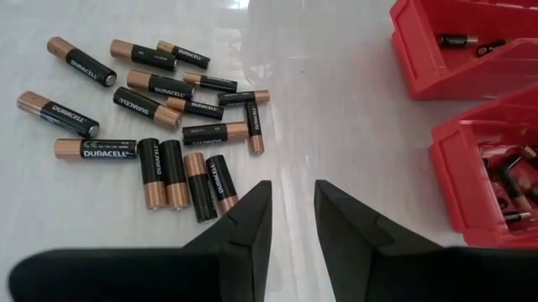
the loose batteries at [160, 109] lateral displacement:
8.8 centimeters left
